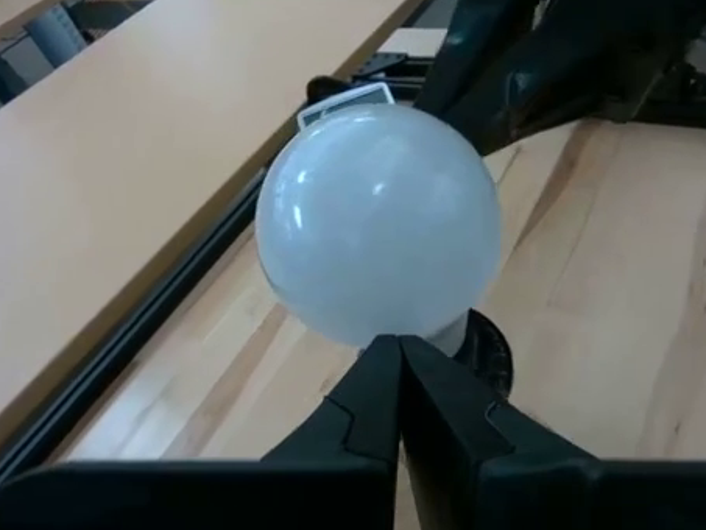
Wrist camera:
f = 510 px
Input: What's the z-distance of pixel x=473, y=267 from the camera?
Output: About 12.3 cm.
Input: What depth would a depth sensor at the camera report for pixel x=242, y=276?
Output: About 53.2 cm from the camera.
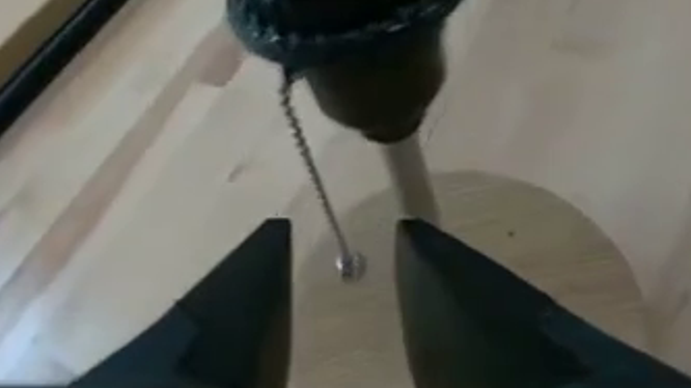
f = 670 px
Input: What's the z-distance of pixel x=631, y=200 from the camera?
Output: About 32.5 cm.
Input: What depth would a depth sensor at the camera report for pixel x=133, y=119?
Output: About 44.4 cm from the camera.
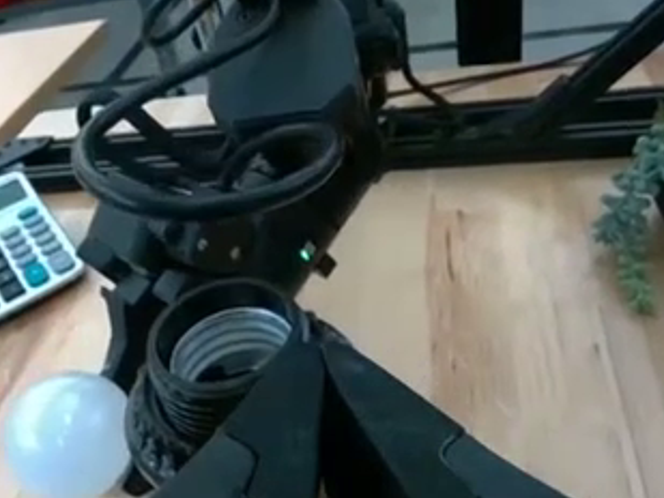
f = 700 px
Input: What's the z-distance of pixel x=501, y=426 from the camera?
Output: About 38.6 cm.
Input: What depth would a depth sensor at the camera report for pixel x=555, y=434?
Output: About 37.7 cm from the camera.
